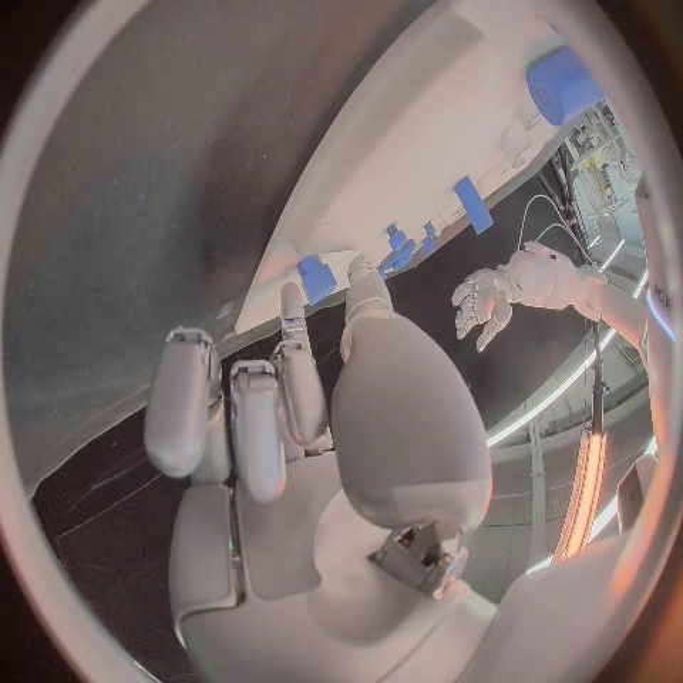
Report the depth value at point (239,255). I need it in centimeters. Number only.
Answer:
8.5
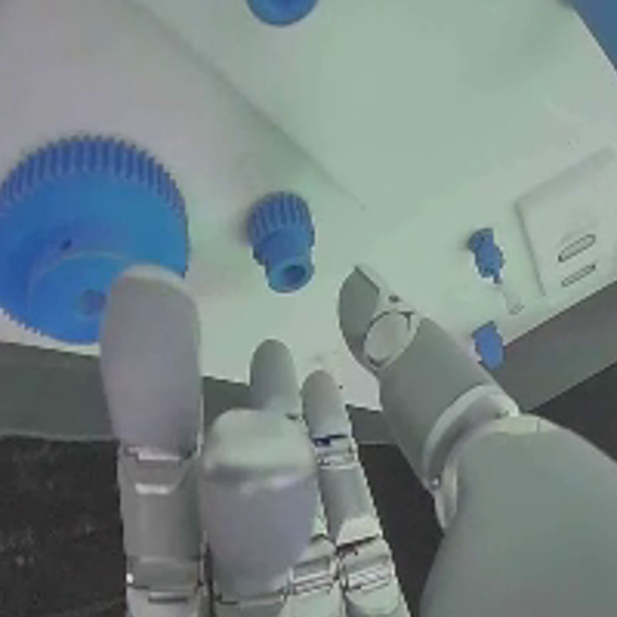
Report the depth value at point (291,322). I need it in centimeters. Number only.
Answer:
21.3
